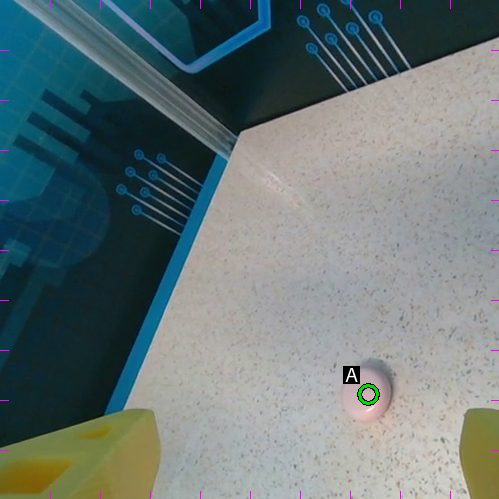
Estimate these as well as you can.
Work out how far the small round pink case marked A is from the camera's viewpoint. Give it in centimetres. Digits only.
39.3
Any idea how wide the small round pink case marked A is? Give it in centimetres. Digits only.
4.5
